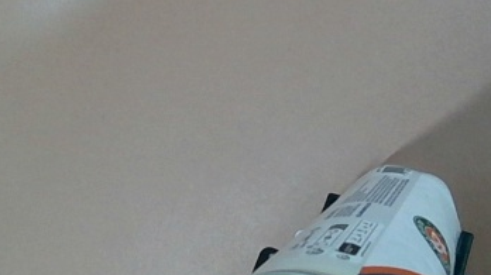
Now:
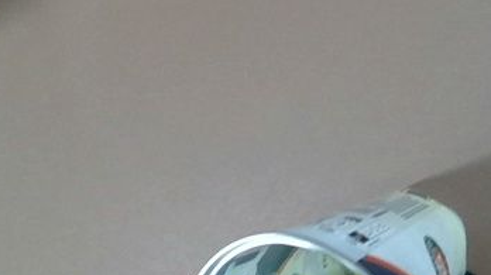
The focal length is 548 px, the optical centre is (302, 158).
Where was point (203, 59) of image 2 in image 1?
[97, 97]
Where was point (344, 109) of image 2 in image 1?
[241, 107]
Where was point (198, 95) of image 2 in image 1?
[102, 133]
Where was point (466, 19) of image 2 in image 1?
out of view
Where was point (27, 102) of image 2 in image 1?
out of view
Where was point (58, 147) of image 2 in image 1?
out of view
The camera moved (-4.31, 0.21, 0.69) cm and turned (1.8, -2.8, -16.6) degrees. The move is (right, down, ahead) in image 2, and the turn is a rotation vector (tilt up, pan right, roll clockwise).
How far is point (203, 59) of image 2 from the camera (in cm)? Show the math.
Same point in image 1: (97, 97)
Lens distortion: small
Without the rotation = (97, 97) rotated by (-1.8, 2.8, 16.6) degrees = (150, 64)
Parallax in x = 150 − 203 = -53 px
Pixels from centre = 150 − 302 = -152 px
Depth = (focal length × move right − pixels from centre × move ahead) / parallax = (548 × (-4.31) − (-152) × 0.69) / (-53) = (-2361.88 − (-104.88)) / (-53) = -2257 / (-53) = 42.6 cm
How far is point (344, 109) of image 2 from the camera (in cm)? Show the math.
Same point in image 1: (241, 107)
Lens distortion: small
Without the rotation = (241, 107) rotated by (-1.8, 2.8, 16.6) degrees = (282, 113)
Parallax in x = 282 − 344 = -62 px
Pixels from centre = 282 − 302 = -20 px
Depth = (focal length × move right − pixels from centre × move ahead) / parallax = (548 × (-4.31) − (-20) × 0.69) / (-62) = (-2361.88 − (-13.8)) / (-62) = -2348.08 / (-62) = 37.9 cm
